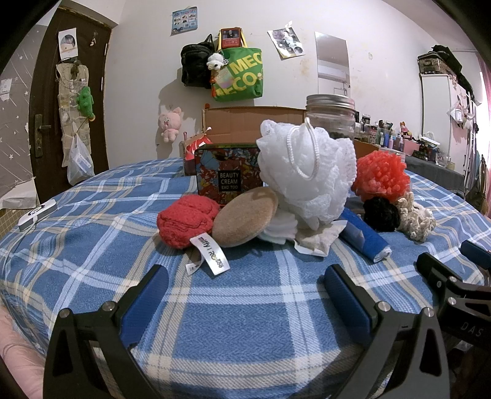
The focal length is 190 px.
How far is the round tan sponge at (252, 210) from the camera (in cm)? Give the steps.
True size ≈ 5.1 cm
Endpoints: (216, 241), (274, 193)
Size in the image = √((274 - 216)² + (241 - 193)²) = 75 px
Distance from the camera = focal length × true size / size in the image = 190 × 5.1 / 75 = 12.9 cm
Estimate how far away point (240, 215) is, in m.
0.13
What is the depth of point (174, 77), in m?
1.05
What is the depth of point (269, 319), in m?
0.08
